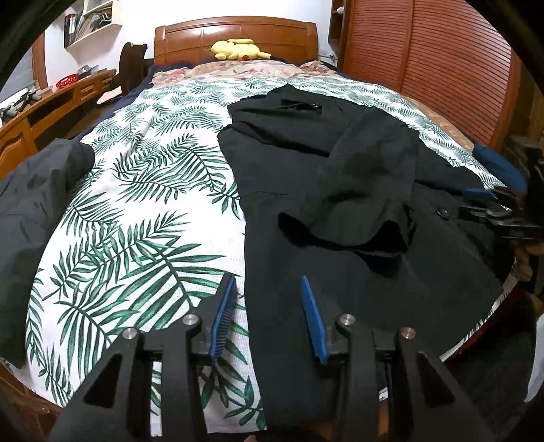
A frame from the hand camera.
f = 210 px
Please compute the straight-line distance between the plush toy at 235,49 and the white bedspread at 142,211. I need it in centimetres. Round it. ~166 centimetres
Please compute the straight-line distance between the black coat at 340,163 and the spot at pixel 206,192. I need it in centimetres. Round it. ~15 centimetres
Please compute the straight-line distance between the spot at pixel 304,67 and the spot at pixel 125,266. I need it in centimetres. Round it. ~184 centimetres
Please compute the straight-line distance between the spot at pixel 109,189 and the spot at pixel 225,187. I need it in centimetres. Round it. ~17 centimetres
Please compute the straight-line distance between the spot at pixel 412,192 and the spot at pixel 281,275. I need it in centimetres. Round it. ~21 centimetres
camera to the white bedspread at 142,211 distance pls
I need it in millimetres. ~191 millimetres
